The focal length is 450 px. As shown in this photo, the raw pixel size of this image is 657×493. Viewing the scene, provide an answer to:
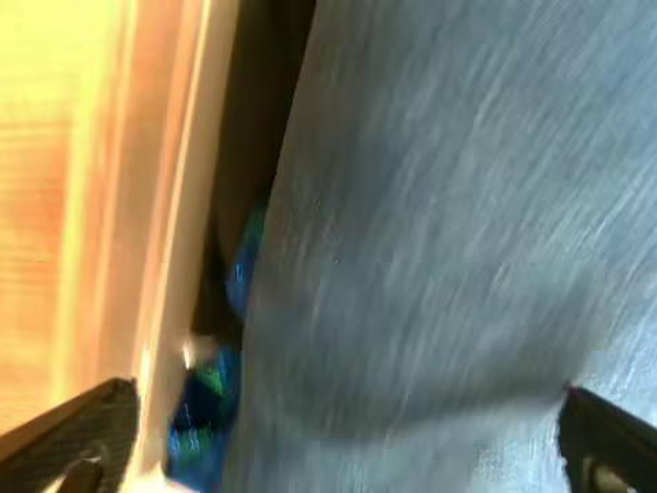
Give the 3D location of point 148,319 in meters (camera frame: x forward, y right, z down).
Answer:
(0.231, -0.092, 0.038)

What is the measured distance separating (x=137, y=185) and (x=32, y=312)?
0.083 meters

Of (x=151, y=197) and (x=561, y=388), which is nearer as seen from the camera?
(x=561, y=388)

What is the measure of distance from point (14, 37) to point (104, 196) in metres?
0.071

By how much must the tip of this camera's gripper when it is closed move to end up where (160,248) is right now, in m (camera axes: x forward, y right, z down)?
(0.126, -0.085, -0.033)

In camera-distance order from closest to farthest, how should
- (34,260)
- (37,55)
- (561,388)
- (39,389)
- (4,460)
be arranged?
(4,460) → (561,388) → (37,55) → (34,260) → (39,389)

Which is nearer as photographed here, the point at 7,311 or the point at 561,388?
the point at 561,388

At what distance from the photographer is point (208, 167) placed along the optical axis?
0.214 m

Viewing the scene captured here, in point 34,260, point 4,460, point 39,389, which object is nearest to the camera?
point 4,460

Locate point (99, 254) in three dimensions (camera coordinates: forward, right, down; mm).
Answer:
(218, -111, 4)

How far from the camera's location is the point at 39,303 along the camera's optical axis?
220 millimetres

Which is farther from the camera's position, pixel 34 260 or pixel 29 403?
pixel 29 403

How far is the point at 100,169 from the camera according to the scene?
0.675 ft

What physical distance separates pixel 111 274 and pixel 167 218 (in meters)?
0.040

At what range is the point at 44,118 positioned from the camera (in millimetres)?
195

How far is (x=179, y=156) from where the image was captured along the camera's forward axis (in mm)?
210

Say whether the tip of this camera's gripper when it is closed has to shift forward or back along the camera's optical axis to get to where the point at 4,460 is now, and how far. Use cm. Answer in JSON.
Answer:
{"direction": "back", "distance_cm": 3.2}

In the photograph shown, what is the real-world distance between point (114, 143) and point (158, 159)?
0.020 meters

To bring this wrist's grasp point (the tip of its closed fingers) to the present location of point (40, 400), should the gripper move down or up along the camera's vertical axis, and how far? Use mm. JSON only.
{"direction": "down", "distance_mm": 47}

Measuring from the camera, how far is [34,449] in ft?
0.224

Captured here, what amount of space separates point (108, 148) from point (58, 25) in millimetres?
52

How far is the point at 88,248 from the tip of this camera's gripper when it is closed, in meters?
0.172

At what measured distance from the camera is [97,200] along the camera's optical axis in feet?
0.689

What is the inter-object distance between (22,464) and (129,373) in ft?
0.607

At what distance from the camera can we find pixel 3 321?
0.220m

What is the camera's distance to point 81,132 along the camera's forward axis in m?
0.200

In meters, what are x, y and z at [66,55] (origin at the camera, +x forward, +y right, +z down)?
(0.189, -0.110, -0.080)
